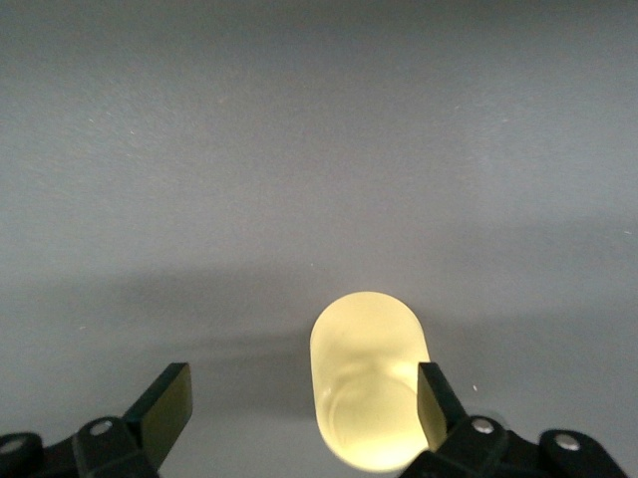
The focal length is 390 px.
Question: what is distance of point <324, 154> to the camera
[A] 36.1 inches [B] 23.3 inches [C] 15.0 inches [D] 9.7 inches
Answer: [D]

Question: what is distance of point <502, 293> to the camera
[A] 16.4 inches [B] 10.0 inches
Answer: [B]

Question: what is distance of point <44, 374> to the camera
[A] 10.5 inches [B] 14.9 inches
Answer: [A]

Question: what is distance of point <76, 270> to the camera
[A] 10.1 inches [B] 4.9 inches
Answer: [A]

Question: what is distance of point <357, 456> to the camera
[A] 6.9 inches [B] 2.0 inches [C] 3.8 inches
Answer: [A]

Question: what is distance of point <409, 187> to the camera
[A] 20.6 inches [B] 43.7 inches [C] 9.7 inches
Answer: [C]

